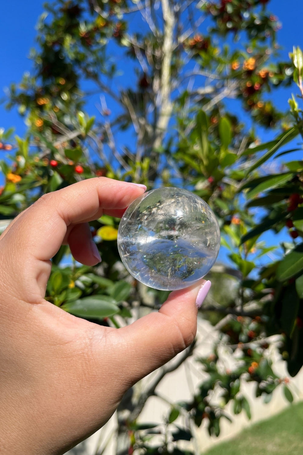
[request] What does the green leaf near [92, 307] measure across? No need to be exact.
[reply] 3 cm
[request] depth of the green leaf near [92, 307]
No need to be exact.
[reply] 48 cm
